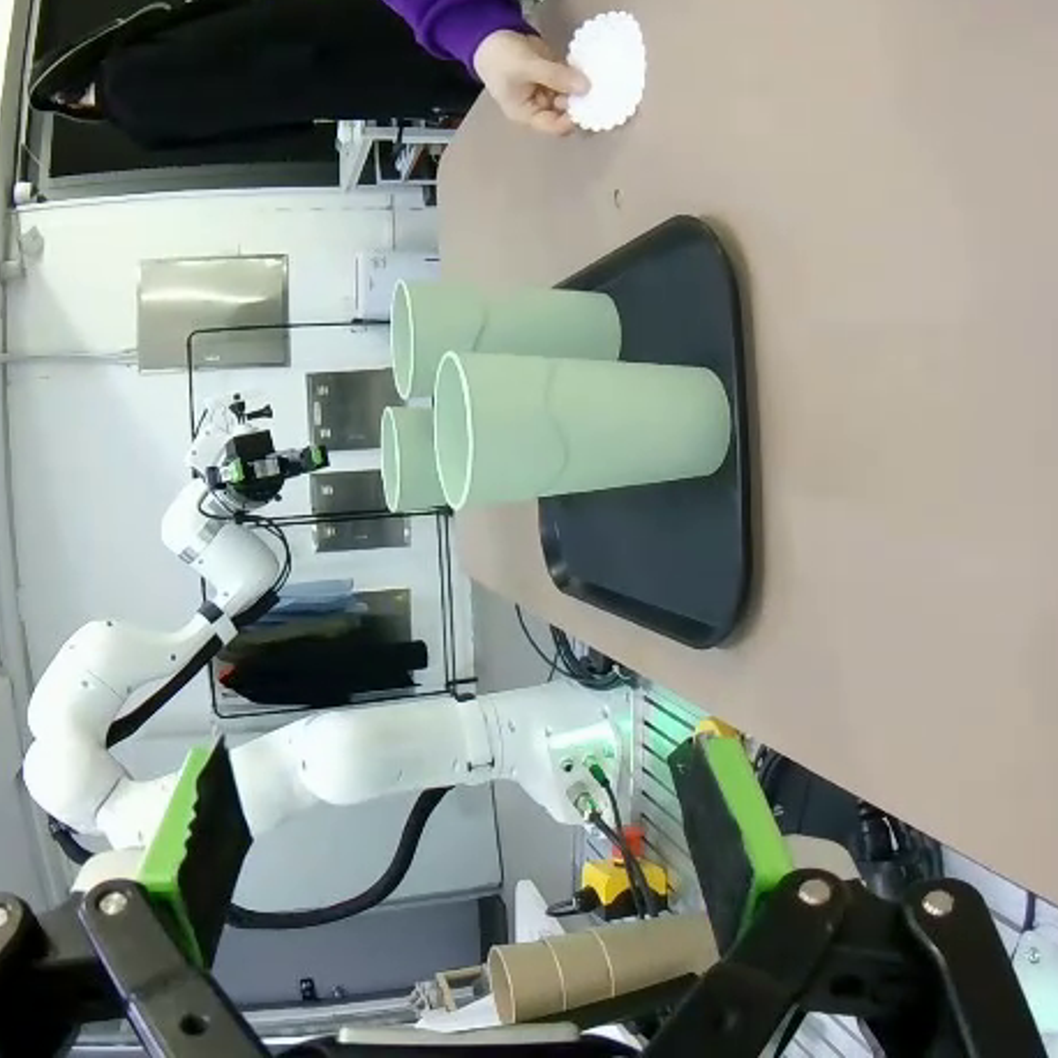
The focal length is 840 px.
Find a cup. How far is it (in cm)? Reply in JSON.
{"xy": [437, 317], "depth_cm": 55.2}
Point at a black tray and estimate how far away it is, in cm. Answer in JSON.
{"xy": [654, 555], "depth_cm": 57.0}
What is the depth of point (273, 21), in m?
1.96
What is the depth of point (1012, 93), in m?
0.23
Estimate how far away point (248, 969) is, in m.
4.56
